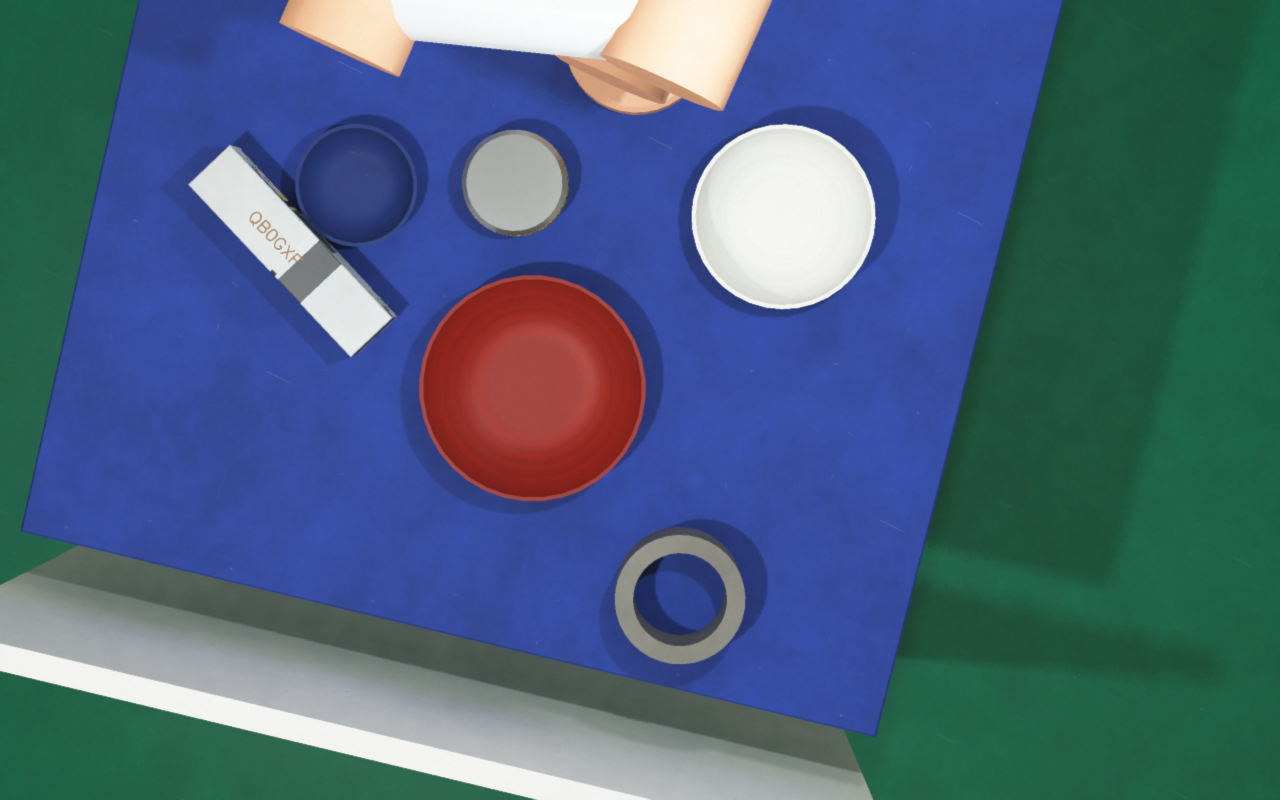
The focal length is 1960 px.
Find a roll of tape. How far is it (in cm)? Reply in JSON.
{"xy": [690, 642], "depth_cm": 159.5}
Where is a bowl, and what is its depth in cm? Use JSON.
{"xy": [783, 216], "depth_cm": 160.3}
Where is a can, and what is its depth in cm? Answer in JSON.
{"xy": [515, 183], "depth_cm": 157.1}
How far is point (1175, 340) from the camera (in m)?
2.34
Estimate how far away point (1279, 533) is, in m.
2.35
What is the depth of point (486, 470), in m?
1.60
